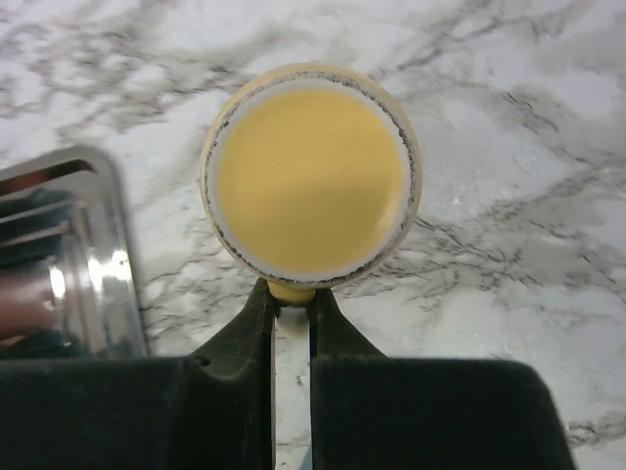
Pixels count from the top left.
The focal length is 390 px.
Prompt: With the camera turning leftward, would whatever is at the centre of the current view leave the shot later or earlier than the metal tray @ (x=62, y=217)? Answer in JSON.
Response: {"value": "earlier"}

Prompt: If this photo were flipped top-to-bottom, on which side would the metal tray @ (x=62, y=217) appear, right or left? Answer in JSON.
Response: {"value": "left"}

